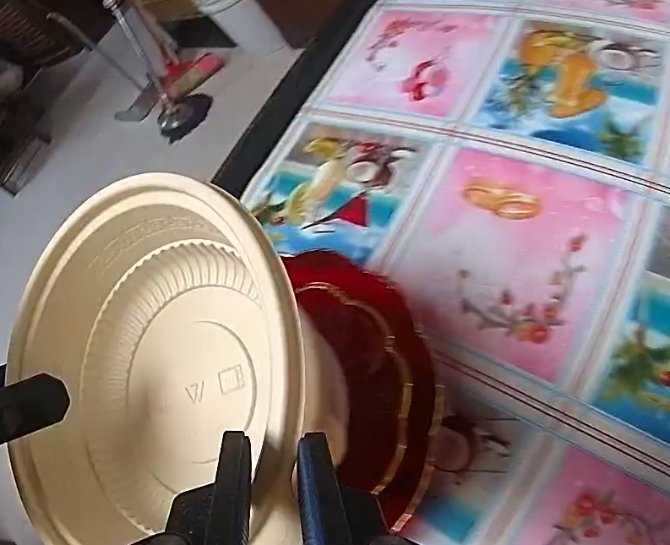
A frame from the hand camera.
**Question:** Between the spot at (14, 144) and the table at pixel (654, 201), how far is it?
A: 58.2 inches
B: 90.2 inches
C: 139.8 inches
D: 37.5 inches
**Answer:** C

**Question:** The table at pixel (654, 201) is how far from the camera?
A: 10.6 inches
B: 7.4 inches
C: 5.1 inches
**Answer:** A

**Question:** What's the camera depth reading for the spot at (586, 25)?
A: 34.4 inches
B: 8.7 inches
C: 21.8 inches
D: 13.8 inches
**Answer:** D

**Question:** depth of the spot at (14, 144)
A: 191.1 inches
B: 113.2 inches
C: 67.0 inches
D: 39.7 inches
**Answer:** B

**Question:** From this vantage point, how far off is the spot at (610, 521)?
A: 16.2 inches
B: 8.2 inches
C: 4.1 inches
**Answer:** B

